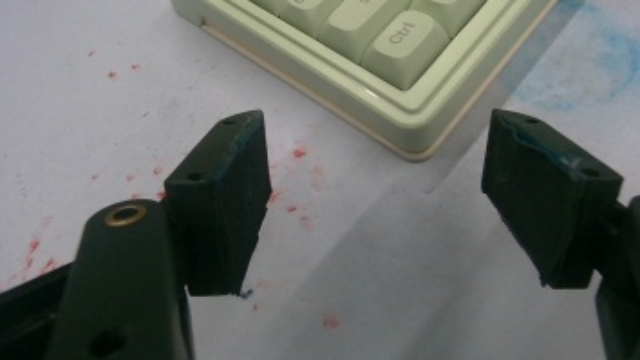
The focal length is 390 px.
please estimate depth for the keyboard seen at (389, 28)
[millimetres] 119 mm.
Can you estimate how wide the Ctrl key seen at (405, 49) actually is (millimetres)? 22 mm.
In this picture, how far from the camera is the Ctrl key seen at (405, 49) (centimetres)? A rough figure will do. 11 cm.
